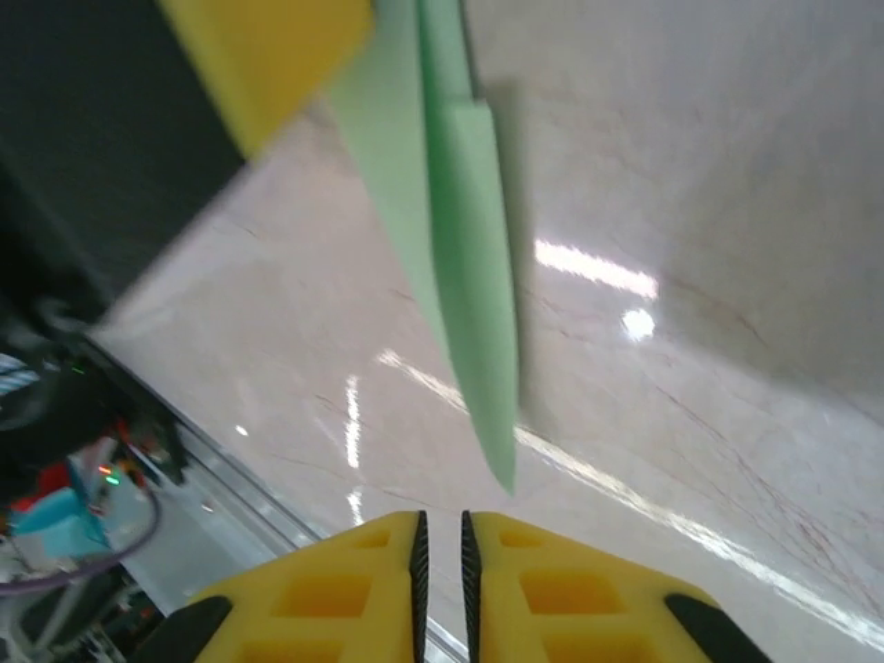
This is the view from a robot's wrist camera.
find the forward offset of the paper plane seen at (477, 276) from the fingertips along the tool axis It's 6.0cm.
